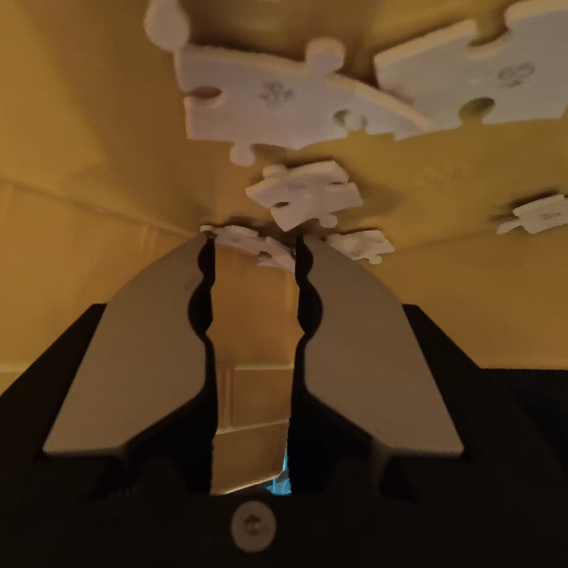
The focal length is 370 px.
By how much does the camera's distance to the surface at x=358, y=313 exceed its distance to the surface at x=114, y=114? Roughly 1 inch.
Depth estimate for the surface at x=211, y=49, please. Roughly 2 inches.
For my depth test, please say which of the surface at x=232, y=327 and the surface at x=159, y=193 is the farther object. The surface at x=232, y=327.
